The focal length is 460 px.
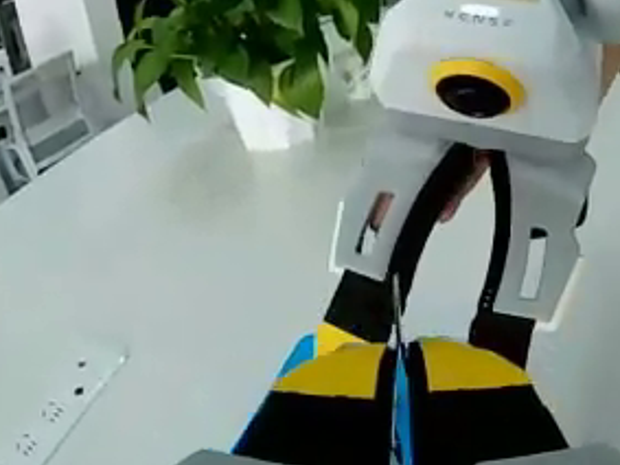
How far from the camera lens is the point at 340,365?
0.11 m

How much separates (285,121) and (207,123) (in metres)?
0.27

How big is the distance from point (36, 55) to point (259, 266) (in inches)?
139.19

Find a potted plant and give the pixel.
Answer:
[259, 9]

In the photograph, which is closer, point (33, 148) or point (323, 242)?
point (323, 242)

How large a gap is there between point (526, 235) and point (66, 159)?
986 millimetres

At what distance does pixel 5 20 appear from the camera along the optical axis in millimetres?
4324

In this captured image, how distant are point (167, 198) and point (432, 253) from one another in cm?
38.4

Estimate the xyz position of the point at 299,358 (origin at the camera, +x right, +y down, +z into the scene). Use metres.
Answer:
(-0.008, 0.076, 0.271)

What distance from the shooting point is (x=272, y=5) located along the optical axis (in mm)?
474

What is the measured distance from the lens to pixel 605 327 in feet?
0.88

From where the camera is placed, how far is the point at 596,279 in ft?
1.00

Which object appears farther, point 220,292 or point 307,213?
point 307,213

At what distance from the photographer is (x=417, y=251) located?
0.567 ft

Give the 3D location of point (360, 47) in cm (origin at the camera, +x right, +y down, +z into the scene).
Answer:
(6.6, -25.6, 60.3)

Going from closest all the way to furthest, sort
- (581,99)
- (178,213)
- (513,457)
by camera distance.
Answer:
1. (513,457)
2. (581,99)
3. (178,213)

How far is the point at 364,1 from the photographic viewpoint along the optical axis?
519 mm

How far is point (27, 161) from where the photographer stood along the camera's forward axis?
6.645 ft
